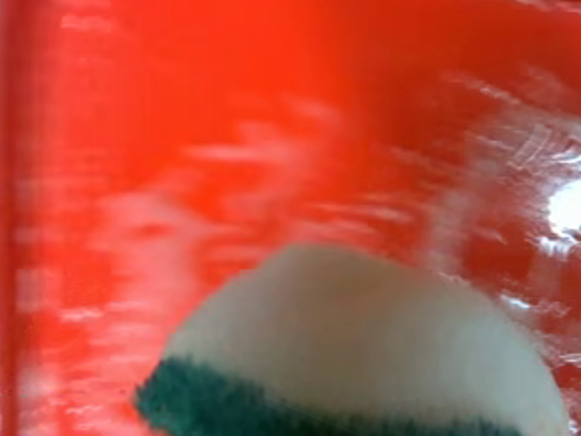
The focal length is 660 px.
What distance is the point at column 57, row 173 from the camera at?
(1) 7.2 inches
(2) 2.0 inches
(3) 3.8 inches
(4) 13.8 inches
1
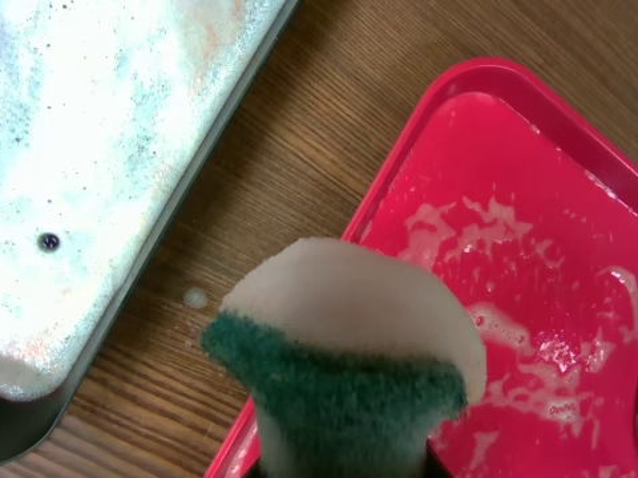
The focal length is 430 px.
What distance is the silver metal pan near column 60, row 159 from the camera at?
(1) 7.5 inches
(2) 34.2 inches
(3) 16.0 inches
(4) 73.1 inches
1
